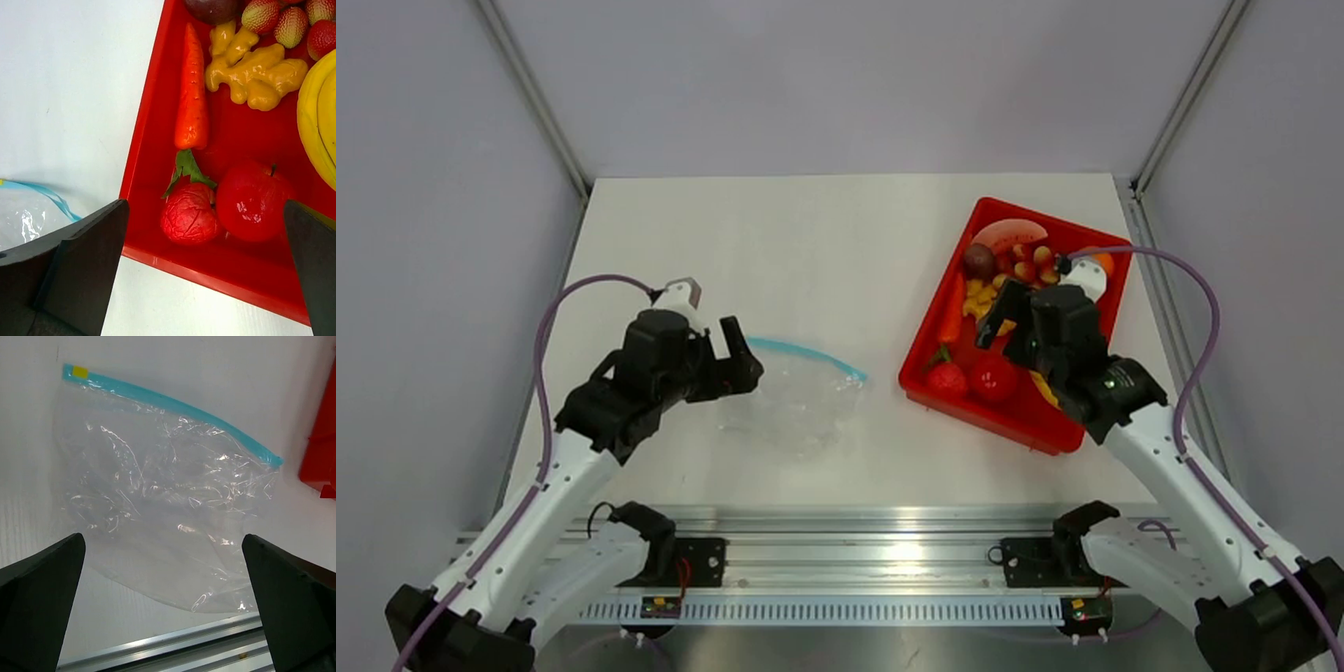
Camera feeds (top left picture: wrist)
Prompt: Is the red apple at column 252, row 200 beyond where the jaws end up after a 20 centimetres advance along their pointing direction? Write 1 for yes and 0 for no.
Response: 0

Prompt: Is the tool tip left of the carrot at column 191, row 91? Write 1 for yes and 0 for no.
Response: 0

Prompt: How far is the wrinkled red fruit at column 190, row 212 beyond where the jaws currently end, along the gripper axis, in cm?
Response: ~6.5 centimetres

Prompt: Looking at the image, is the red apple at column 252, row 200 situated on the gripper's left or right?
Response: right

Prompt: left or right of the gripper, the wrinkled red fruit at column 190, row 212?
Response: left

